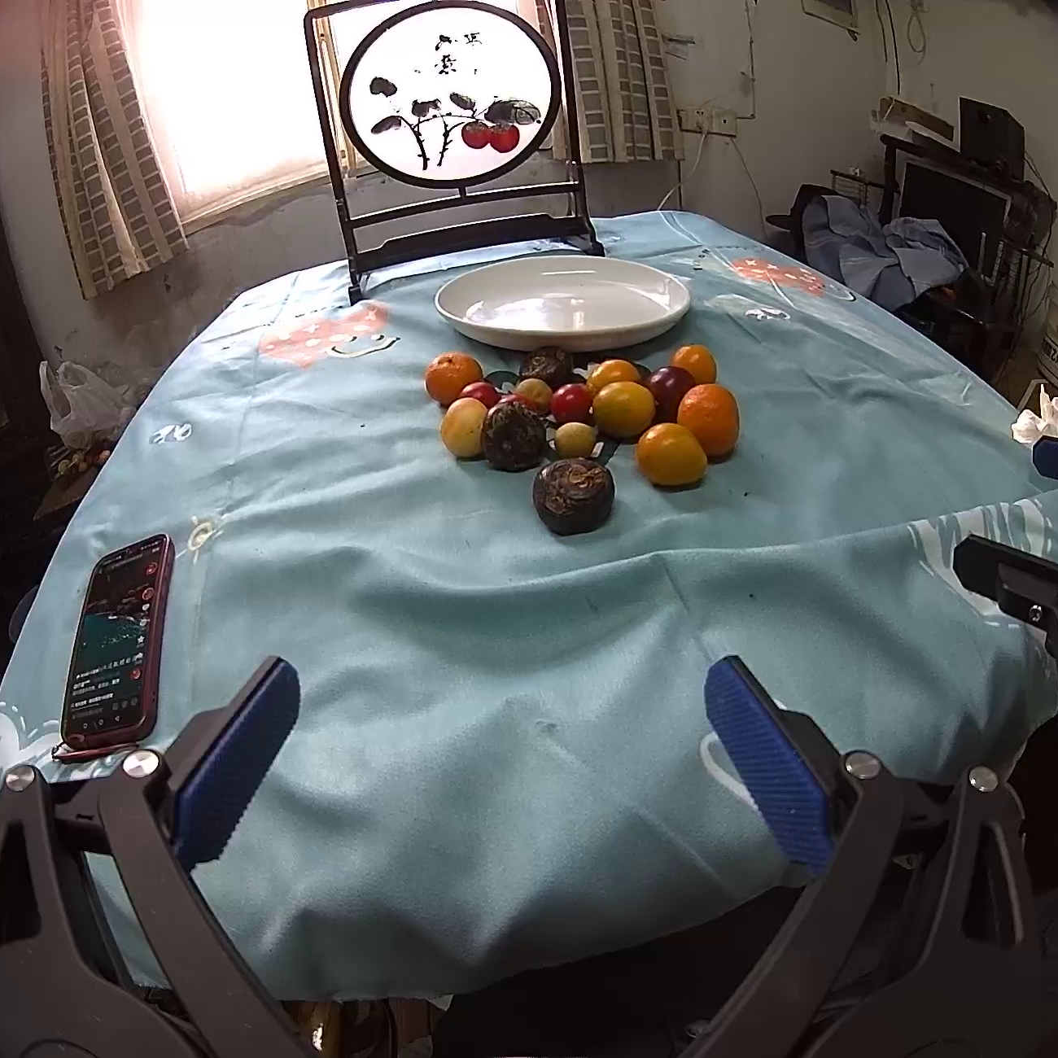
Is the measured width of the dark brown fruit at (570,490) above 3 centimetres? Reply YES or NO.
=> YES
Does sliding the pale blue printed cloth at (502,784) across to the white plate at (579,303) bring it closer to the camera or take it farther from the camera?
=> farther
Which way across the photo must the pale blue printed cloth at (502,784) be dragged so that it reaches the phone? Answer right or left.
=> left
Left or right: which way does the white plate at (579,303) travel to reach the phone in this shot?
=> left
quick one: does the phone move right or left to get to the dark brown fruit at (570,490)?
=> right
